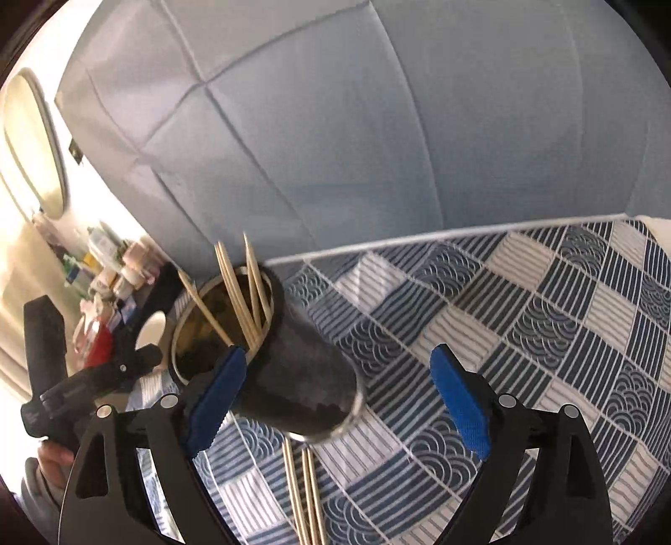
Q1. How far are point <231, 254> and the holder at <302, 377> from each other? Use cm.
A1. 36.7 centimeters

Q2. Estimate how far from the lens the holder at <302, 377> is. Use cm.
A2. 16.0 centimeters

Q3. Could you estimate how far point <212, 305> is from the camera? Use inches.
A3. 7.7 inches

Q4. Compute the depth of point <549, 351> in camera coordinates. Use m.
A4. 0.185 meters

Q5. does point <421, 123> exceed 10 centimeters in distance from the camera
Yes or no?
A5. yes

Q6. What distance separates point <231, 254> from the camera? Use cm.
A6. 46.3 centimeters

